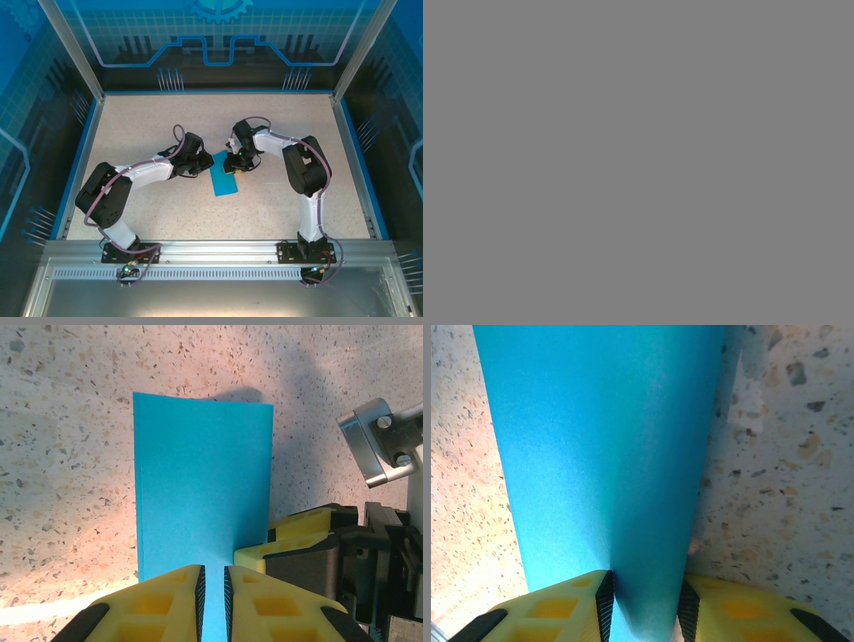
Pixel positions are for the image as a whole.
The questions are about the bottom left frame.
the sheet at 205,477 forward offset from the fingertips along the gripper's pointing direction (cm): 7
